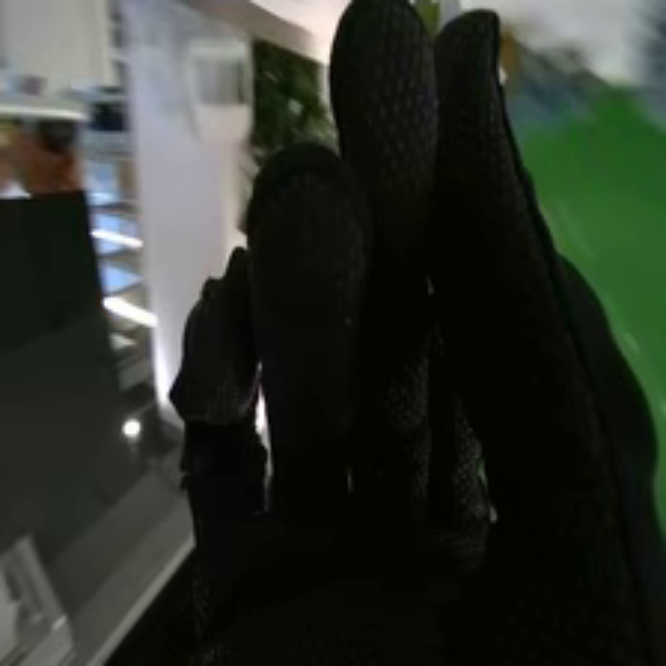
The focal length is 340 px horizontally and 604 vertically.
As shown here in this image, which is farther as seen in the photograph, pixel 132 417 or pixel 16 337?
pixel 132 417

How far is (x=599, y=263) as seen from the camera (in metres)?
1.009

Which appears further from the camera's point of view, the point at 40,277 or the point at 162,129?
the point at 162,129

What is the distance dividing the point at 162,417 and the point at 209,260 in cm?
161.8

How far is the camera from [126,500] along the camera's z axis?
316.9 cm

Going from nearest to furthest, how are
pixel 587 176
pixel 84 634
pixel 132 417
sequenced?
pixel 587 176 < pixel 84 634 < pixel 132 417

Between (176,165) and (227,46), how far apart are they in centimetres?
82.0

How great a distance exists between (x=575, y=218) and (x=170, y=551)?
3.058 m

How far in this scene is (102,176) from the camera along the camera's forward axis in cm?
405.4

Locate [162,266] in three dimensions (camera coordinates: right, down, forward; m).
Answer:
(-1.683, -0.351, 3.230)

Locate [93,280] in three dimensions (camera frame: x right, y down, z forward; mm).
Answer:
(-539, -62, 740)

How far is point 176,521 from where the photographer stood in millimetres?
3022

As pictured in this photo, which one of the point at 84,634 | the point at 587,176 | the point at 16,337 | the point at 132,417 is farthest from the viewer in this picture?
the point at 132,417

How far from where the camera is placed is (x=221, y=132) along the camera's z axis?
2671mm

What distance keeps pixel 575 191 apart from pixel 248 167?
245.3cm

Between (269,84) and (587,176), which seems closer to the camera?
(587,176)

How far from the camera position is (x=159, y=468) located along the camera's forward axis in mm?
3456

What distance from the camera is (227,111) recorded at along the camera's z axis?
103.85 inches

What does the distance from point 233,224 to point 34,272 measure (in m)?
2.277

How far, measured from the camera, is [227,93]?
2.600 metres

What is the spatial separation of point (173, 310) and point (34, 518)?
2.802 metres

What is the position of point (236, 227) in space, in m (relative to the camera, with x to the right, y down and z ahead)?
(-0.857, -0.498, 2.878)

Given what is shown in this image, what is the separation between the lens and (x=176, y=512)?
308.4 cm
